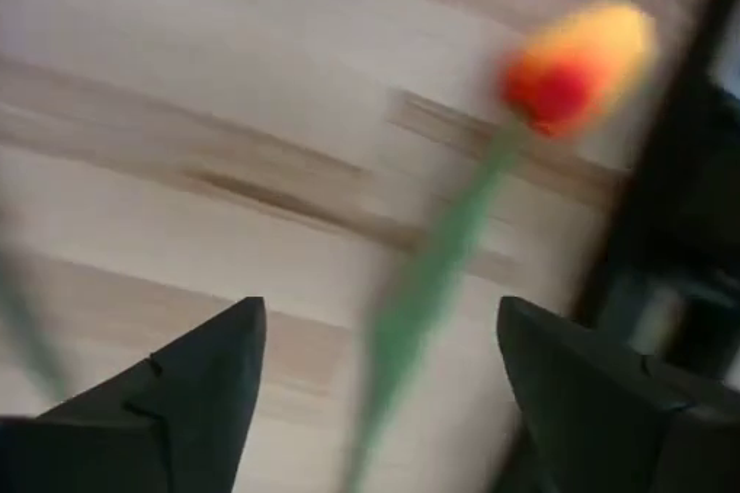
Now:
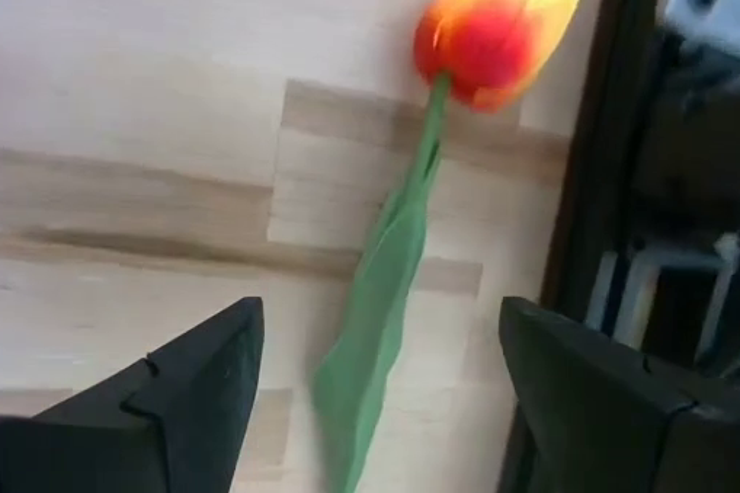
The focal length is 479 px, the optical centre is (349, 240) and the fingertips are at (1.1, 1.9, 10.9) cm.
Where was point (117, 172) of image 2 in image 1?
[259, 139]
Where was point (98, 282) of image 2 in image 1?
[231, 217]
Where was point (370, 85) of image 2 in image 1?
[460, 104]
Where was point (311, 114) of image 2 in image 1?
[411, 116]
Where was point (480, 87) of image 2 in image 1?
[551, 124]
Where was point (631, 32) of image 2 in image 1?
[690, 97]
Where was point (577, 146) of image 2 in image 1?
[623, 180]
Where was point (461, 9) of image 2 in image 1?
[544, 59]
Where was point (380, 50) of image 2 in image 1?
[473, 78]
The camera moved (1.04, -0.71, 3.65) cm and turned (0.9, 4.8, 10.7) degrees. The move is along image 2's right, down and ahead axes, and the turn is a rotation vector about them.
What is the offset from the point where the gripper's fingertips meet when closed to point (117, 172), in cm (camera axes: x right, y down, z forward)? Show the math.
In image 1: (259, 139)
Lens distortion: small
With the camera's turn undone = (259, 139) rotated by (-0.9, -4.8, -10.7) degrees = (200, 167)
Shift in x = 200 - 117 = 83 px
Pixels from centre = 200 - 349 = -149 px
Depth = (focal length * move right - pixels from centre * move ahead) / shift = (479 * 1.04 - (-149) * 3.65) / 83 = (498.16 - (-543.85)) / 83 = 1042.01 / 83 = 12.6 cm
Right of the camera = (x - centre x) * depth / focal length = (117 - 349) * 12.6 / 479 = -6.1 cm
Down from the camera = (y - centre y) * depth / focal length = (172 - 240) * 12.6 / 479 = -1.8 cm
From the fingertips = (right, down, depth) - fingertips = (-6.1, -1.8, 12.6) - (1.1, 1.9, 10.9) = (-7.2, -3.7, 1.7) cm
If I closed now, would that point be between the fingertips? no
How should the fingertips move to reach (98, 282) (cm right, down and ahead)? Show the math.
In image 1: (231, 217)
Lens distortion: small
With the camera's turn undone = (231, 217) rotated by (-0.9, -4.8, -10.7) degrees = (186, 251)
Shift in x = 186 - 98 = 88 px
Pixels from centre = 186 - 349 = -163 px
Depth = (focal length * move right - pixels from centre * move ahead) / shift = (479 * 1.04 - (-163) * 3.65) / 88 = (498.16 - (-594.95)) / 88 = 1093.11 / 88 = 12.4 cm
Right of the camera = (x - centre x) * depth / focal length = (98 - 349) * 12.4 / 479 = -6.5 cm
Down from the camera = (y - centre y) * depth / focal length = (282 - 240) * 12.4 / 479 = 1.1 cm
From the fingertips = (right, down, depth) - fingertips = (-6.5, 1.1, 12.4) - (1.1, 1.9, 10.9) = (-7.6, -0.8, 1.5) cm
If I closed now, would that point be between the fingertips? no
